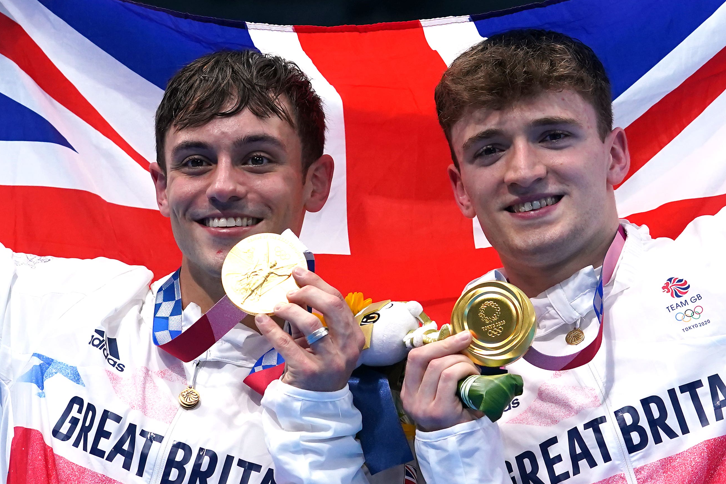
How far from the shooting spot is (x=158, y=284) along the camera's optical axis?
282 centimetres

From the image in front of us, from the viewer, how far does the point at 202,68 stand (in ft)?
9.23

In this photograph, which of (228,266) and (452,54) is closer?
(228,266)

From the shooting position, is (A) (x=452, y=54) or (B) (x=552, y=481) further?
(A) (x=452, y=54)

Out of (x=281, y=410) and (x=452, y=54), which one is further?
(x=452, y=54)

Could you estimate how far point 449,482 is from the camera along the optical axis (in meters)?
2.30

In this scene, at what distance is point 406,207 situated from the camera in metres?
3.43

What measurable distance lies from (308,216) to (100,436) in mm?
949

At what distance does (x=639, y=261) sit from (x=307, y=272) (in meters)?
0.66

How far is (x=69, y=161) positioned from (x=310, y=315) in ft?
4.20

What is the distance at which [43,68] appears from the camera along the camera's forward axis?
11.2 ft

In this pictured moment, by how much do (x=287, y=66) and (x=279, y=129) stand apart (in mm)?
174

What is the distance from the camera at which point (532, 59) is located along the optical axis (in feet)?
8.62

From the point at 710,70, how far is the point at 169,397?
4.67 feet

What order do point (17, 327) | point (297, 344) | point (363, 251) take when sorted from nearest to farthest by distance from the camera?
point (297, 344) → point (17, 327) → point (363, 251)

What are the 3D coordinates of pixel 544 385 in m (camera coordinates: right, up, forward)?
(0.31, -0.25, 2.53)

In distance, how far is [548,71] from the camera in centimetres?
261

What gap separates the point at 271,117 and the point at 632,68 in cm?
98

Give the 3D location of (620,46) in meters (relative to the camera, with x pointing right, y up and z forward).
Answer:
(0.58, 0.44, 3.33)

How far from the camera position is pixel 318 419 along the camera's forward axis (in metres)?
2.30

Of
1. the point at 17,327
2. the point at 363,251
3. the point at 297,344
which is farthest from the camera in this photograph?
the point at 363,251

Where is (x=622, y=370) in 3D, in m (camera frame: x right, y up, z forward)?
(0.44, -0.22, 2.51)

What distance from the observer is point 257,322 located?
2325 mm
